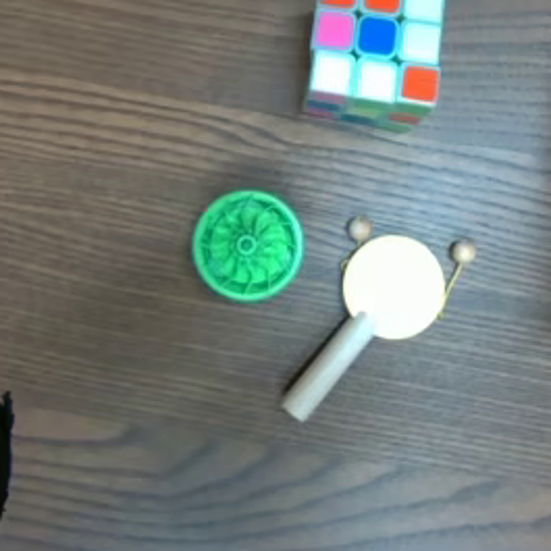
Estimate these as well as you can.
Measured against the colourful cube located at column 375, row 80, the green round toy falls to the left in the image.
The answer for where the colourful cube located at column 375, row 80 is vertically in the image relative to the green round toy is up.
